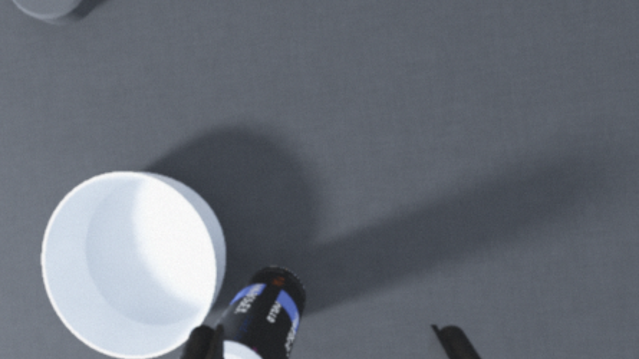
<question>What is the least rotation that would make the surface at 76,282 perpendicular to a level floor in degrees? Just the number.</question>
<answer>11</answer>
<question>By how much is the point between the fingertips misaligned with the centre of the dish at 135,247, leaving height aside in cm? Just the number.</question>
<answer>17</answer>
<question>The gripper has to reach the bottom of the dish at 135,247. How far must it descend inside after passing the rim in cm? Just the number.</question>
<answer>4</answer>
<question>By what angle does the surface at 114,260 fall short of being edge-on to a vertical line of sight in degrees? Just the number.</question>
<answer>90</answer>
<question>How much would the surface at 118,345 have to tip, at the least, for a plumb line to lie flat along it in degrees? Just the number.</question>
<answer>3</answer>
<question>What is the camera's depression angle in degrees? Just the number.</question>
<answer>83</answer>
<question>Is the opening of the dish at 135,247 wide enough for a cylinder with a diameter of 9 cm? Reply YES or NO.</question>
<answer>YES</answer>
